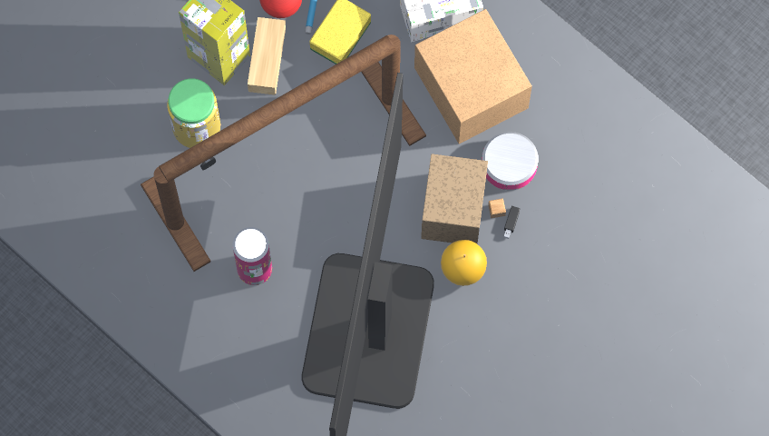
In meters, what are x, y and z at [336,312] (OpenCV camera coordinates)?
(-0.071, 0.140, 3.850)

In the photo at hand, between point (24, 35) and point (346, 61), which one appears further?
point (24, 35)

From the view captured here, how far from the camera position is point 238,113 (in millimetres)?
3953

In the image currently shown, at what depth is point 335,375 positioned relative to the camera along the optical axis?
12.535 ft

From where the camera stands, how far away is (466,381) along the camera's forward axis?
382.8 centimetres

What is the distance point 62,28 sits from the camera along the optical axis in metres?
3.99

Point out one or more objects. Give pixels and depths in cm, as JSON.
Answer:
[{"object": "jar", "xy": [193, 112], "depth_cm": 382.2}, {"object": "sponge", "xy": [340, 31], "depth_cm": 395.8}]

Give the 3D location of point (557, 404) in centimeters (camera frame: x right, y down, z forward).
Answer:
(25.6, 27.7, 381.8)

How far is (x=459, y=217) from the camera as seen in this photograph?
3804mm

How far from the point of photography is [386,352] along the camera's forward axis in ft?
12.57

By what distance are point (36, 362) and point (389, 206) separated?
46.25 inches

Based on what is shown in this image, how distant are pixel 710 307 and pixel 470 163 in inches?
16.64

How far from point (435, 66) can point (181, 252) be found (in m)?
0.47

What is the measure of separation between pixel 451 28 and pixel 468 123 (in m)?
0.15

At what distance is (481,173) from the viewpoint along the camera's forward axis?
3824mm

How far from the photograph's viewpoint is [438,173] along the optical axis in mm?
3825

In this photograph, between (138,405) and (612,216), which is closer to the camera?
(612,216)

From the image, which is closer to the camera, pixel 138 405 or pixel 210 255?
pixel 210 255
